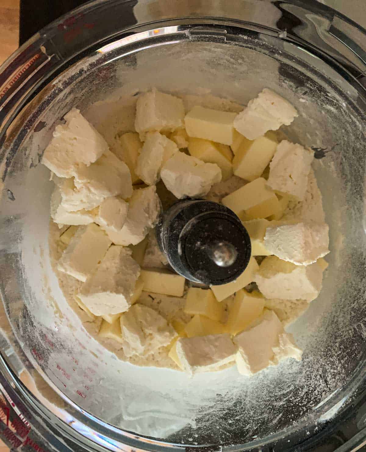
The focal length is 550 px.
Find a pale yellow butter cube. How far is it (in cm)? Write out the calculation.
Location: (252, 200)
Opposite edges: (222, 203), (277, 199)
Size in pixels = √((277 - 222)² + (203 - 199)²) = 55 px
Real size ≈ 3.0 cm
Depth = focal length × real size / size in pixels = 550 × 3.0 / 55 = 30.0 cm
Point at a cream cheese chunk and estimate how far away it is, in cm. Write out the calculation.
Location: (111, 283)
Opposite edges: (94, 314), (129, 249)
Size in pixels = √((129 - 94)² + (314 - 249)²) = 74 px
Real size ≈ 3.8 cm
Depth = focal length × real size / size in pixels = 550 × 3.8 / 74 = 28.2 cm
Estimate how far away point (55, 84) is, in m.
0.249
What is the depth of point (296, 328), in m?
0.305
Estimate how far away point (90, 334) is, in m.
0.296
